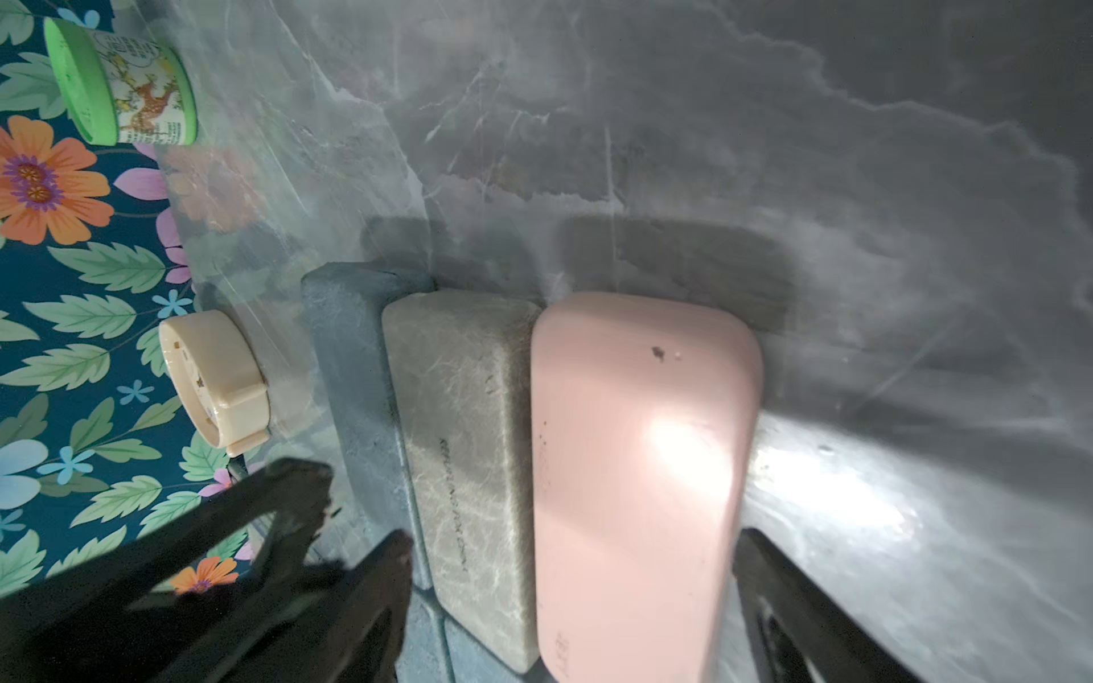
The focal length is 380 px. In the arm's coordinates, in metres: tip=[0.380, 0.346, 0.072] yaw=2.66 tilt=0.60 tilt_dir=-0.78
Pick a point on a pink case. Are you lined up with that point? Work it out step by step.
Pink case: at (639, 473)
Spot straight below the gripper: (610, 487)
Error right in the picture ≈ 0.008 m
Error up in the picture ≈ 0.008 m
Picture right, in the arm's axes = (cos(yaw), sin(yaw)) = (cos(2.66), sin(2.66)) = (-0.886, 0.463)
Picture up, in the arm's axes = (-sin(yaw), cos(yaw)) = (-0.463, -0.886)
Move = error right · picture right + error up · picture up = 0.008 · (-0.886, 0.463) + 0.008 · (-0.463, -0.886) = (-0.011, -0.003) m
Target = tip + move = (0.380, 0.346) + (-0.011, -0.003) = (0.369, 0.343) m
Length of the move = √((-0.011)² + (-0.003)²) = 0.011 m
Lined up (within 0.02 m)? 0.011 < 0.02, so yes
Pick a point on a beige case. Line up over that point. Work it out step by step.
Beige case: at (461, 414)
Spot straight below the gripper: (610, 487)
Error right in the picture ≈ -0.059 m
Error up in the picture ≈ 0.007 m
Picture right, in the arm's axes = (cos(yaw), sin(yaw)) = (cos(2.66), sin(2.66)) = (-0.886, 0.463)
Picture up, in the arm's axes = (-sin(yaw), cos(yaw)) = (-0.463, -0.886)
Move = error right · picture right + error up · picture up = -0.059 · (-0.886, 0.463) + 0.007 · (-0.463, -0.886) = (0.049, -0.034) m
Target = tip + move = (0.380, 0.346) + (0.049, -0.034) = (0.429, 0.312) m
Length of the move = √(0.049² + (-0.034)²) = 0.060 m
Lined up already (within 0.02 m)? 0.060 ≥ 0.02, so no
